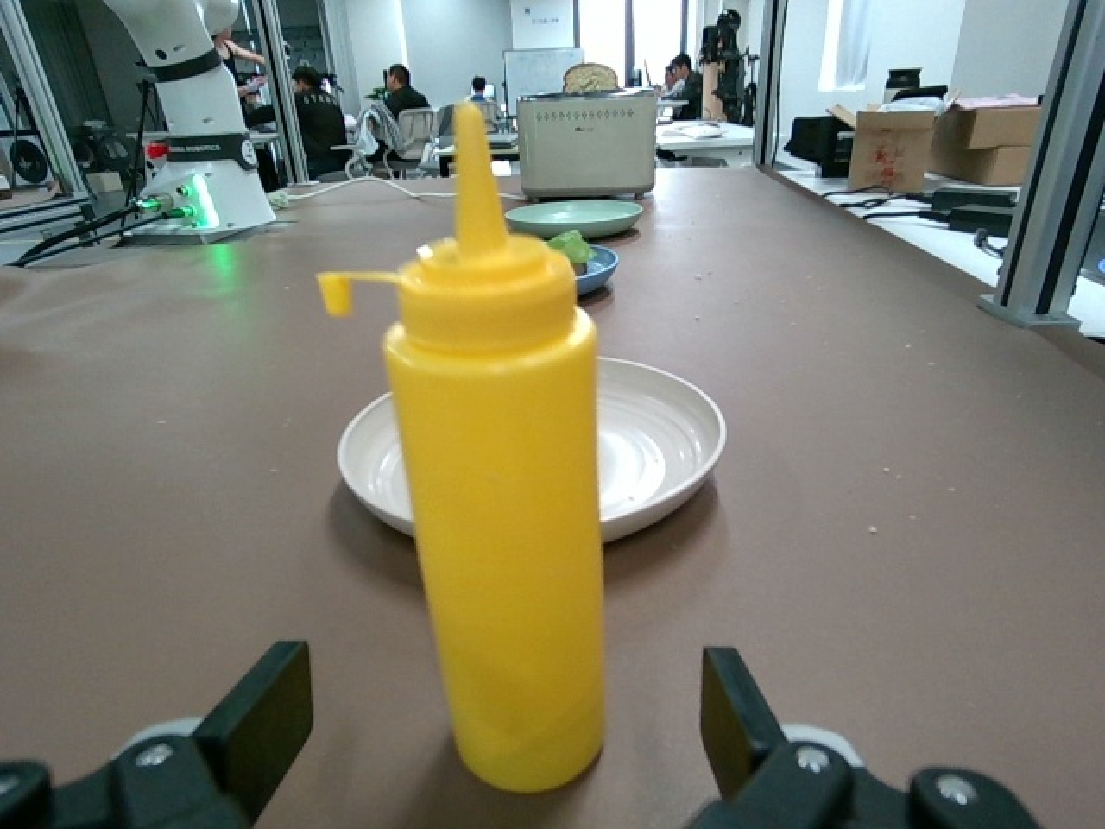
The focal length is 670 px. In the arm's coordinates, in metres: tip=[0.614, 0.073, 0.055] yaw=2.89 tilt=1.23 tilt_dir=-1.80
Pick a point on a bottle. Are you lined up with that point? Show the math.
Bottle: at (492, 346)
Where the gripper would land, going straight down: (512, 660)
Gap right in the image ~ 0.003 m
Gap up in the image ~ 0.000 m
Image right, in the arm's axes = (cos(yaw), sin(yaw)) = (cos(2.89), sin(2.89)) = (-0.969, 0.249)
Image up, in the arm's axes = (-sin(yaw), cos(yaw)) = (-0.249, -0.969)
Move = gap right * image right + gap up * image up = 0.003 * (-0.969, 0.249) + 0.000 * (-0.249, -0.969) = (-0.003, 0.001) m
Target = tip + move = (0.614, 0.073) + (-0.003, 0.001) = (0.611, 0.074) m
Distance to move = sqrt((-0.003)**2 + 0.001**2) = 0.003 m
Lined up (within 0.02 m)? 0.003 < 0.02, so yes
